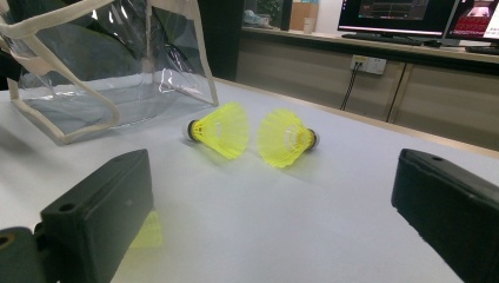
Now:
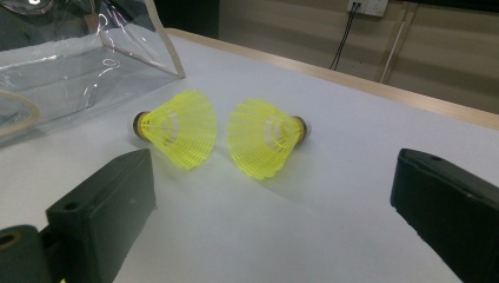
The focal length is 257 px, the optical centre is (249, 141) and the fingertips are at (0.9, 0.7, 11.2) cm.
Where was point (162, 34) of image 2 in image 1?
[207, 71]
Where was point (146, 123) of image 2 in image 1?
[198, 126]
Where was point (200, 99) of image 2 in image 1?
[239, 111]
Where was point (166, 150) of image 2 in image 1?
[213, 144]
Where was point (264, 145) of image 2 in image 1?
[283, 148]
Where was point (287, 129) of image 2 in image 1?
[301, 138]
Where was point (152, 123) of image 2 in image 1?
[202, 127]
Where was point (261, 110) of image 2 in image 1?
[284, 119]
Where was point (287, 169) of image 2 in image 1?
[302, 164]
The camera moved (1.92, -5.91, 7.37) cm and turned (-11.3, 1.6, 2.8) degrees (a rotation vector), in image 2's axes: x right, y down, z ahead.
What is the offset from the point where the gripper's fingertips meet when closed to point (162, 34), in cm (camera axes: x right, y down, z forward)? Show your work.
In image 1: (207, 71)
Lens distortion: small
Corrected for the turn = (207, 71) rotated by (11.3, -1.6, -2.8) degrees = (191, 15)
Shift in x = 191 − 162 = 29 px
Pixels from centre = 191 − 249 = -58 px
Depth = (focal length × move right − pixels from centre × move ahead) ÷ shift = (257 × 1.92 − (-58) × 7.37) ÷ 29 = (493.44 − (-427.46)) ÷ 29 = 920.9 ÷ 29 = 31.8 cm
Right of the camera = (x − centre x) × depth ÷ focal length = (162 − 249) × 31.8 ÷ 257 = -10.8 cm
Down from the camera = (y − centre y) × depth ÷ focal length = (34 − 141) × 31.8 ÷ 257 = -13.2 cm
Offset = (right, down, depth) − fingertips = (-10.8, -13.2, 31.8) − (0.9, 0.7, 11.2) = (-11.7, -13.9, 20.6) cm
Would the fingertips close on that exact spot? no
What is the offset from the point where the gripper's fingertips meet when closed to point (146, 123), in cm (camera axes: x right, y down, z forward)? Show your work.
In image 1: (198, 126)
Lens distortion: small
Corrected for the turn = (198, 126) rotated by (11.3, -1.6, -2.8) degrees = (187, 76)
Shift in y = 76 − 123 = -47 px
Pixels from centre = 76 − 141 = -65 px
Depth = (focal length × move down − pixels from centre × move ahead) ÷ shift = (257 × (-5.91) − (-65) × 7.37) ÷ (-47) = (-1518.87 − (-479.05)) ÷ (-47) = -1039.82 ÷ (-47) = 22.1 cm
Right of the camera = (x − centre x) × depth ÷ focal length = (146 − 249) × 22.1 ÷ 257 = -8.9 cm
Down from the camera = (y − centre y) × depth ÷ focal length = (123 − 141) × 22.1 ÷ 257 = -1.5 cm
Offset = (right, down, depth) − fingertips = (-8.9, -1.5, 22.1) − (0.9, 0.7, 11.2) = (-9.8, -2.2, 10.9) cm
Would the fingertips close on that exact spot? no
